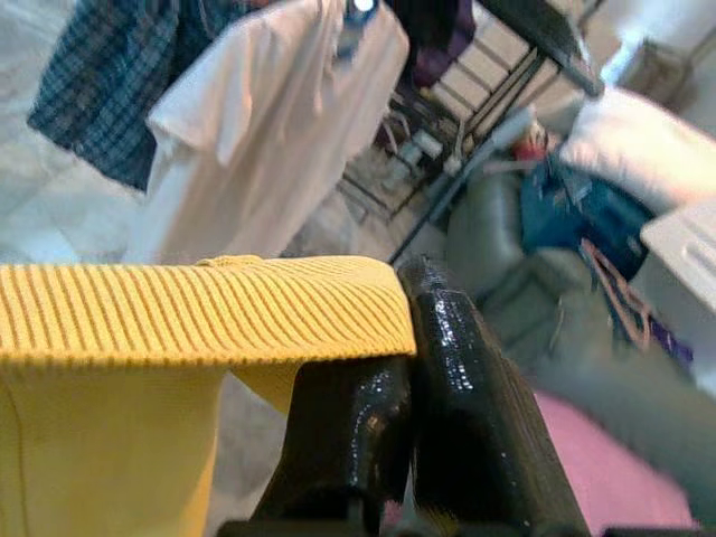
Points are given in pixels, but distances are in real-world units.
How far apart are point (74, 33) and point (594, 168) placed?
1027 mm

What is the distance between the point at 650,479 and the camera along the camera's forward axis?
804 millimetres

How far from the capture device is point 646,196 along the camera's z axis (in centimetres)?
102.5

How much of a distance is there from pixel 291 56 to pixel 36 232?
723mm

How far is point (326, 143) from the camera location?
725 millimetres

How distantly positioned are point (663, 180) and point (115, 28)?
1074 mm

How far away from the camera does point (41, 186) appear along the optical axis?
1.01 m

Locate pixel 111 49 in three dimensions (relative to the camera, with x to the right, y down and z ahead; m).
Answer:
(-0.269, -0.234, 0.487)

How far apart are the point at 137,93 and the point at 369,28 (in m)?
0.33

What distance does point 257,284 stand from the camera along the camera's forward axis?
0.06 m

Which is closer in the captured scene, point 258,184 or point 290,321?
point 290,321

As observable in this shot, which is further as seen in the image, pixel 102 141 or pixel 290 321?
pixel 102 141

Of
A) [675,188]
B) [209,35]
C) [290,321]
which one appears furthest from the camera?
[675,188]

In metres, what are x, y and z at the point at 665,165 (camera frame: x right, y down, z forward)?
(0.682, -0.223, 1.005)

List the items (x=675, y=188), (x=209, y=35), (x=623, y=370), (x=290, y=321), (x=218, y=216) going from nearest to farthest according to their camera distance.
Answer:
(x=290, y=321), (x=209, y=35), (x=218, y=216), (x=623, y=370), (x=675, y=188)

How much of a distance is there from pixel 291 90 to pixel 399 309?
56.4 centimetres

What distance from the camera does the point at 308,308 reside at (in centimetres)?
6.2

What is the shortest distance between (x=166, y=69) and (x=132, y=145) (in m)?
0.10

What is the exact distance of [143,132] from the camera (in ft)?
1.78

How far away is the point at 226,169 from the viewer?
584 mm

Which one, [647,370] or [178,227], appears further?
[647,370]

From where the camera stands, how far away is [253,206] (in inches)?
27.96

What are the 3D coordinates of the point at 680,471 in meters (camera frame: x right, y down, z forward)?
(0.584, 0.376, 0.822)
